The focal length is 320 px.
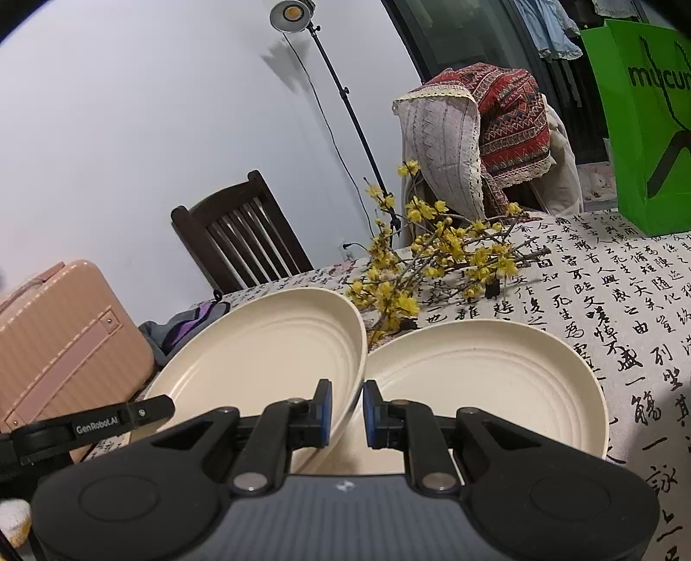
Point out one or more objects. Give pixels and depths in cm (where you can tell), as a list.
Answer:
- flowering branch (432, 259): 32.1 cm
- green bag (648, 130)

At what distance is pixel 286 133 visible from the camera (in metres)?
1.247

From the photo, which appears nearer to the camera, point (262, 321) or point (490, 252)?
point (262, 321)

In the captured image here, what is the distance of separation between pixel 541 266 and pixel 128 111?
38.29 inches

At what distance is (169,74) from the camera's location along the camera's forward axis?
689mm

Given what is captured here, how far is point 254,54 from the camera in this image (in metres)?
1.081

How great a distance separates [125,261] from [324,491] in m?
0.744

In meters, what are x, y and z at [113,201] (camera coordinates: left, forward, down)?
(0.538, 0.565, -0.255)

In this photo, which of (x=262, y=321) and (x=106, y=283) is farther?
(x=106, y=283)

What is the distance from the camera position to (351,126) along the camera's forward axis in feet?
4.577

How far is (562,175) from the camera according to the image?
2.424ft

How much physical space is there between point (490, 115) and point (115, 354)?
3.198 feet

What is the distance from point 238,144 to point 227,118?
0.370 feet

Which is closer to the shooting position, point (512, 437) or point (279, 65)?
point (512, 437)

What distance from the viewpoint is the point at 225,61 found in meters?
0.917

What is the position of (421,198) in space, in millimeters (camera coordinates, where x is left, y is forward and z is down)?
(-241, 974, -365)

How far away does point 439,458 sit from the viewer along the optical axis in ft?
0.208

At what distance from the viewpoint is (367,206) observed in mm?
1683
